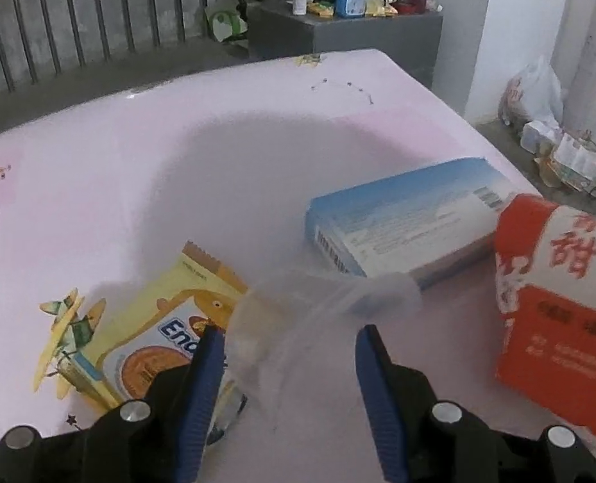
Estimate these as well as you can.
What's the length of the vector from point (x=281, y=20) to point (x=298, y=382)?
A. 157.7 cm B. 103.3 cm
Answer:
B. 103.3 cm
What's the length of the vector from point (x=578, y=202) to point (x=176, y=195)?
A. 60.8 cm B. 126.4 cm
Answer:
B. 126.4 cm
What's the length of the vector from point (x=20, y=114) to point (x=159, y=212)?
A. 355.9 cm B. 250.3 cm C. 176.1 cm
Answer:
C. 176.1 cm
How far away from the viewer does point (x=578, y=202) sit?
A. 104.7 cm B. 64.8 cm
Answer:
A. 104.7 cm
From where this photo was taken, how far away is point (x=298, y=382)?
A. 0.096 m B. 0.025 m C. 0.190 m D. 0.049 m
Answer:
C. 0.190 m
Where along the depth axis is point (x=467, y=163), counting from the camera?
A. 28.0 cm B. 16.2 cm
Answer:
A. 28.0 cm
